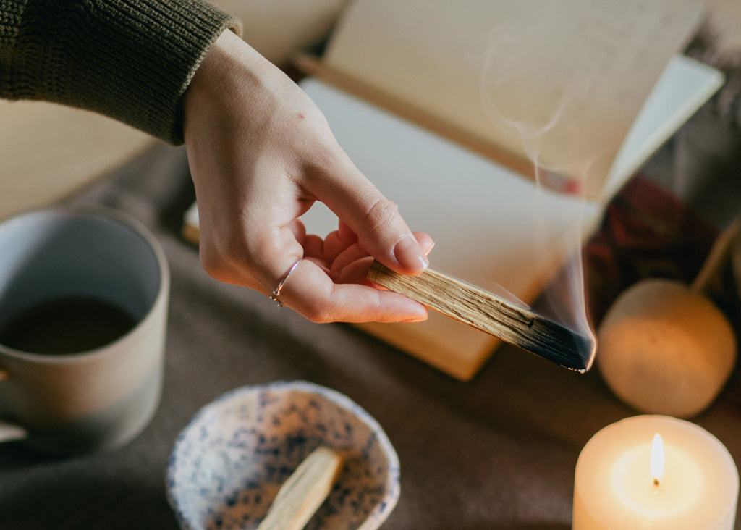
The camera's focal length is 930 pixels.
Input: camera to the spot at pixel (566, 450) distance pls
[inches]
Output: 17.1 inches or so.
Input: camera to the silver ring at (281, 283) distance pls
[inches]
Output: 13.0 inches or so.
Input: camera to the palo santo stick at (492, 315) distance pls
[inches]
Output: 12.2 inches or so.
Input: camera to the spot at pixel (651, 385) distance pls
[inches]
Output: 16.8 inches or so.
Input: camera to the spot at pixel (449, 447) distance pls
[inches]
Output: 16.8 inches or so.
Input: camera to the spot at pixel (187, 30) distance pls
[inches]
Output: 13.8 inches or so.
